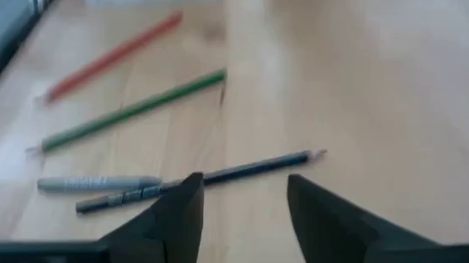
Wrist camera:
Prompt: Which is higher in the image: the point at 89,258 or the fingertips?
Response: The fingertips.

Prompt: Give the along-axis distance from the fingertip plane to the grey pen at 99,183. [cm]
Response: 7.2 centimetres.

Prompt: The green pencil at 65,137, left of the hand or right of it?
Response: Left.

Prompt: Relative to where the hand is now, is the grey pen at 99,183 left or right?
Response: Left.

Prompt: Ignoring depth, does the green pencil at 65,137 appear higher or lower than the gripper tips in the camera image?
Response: Higher.

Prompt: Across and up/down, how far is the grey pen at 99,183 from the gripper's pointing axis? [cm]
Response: Left by 9.8 centimetres; down by 3.9 centimetres.

